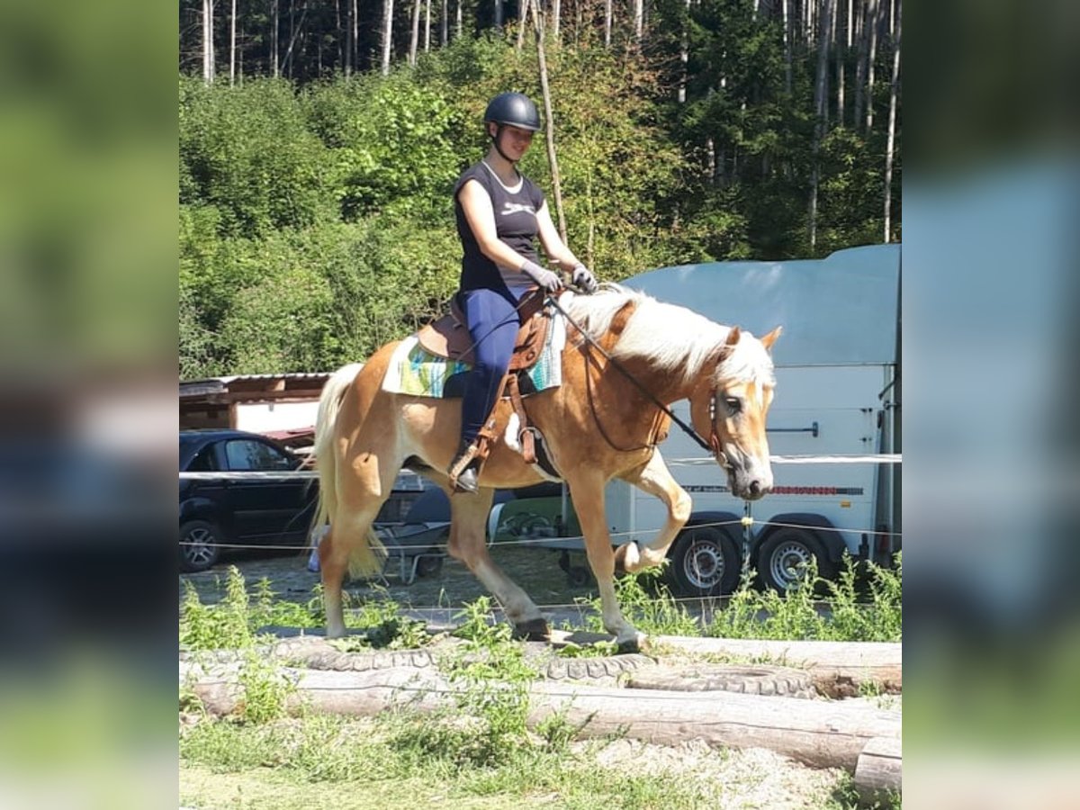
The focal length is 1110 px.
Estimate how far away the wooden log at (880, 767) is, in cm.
341.4
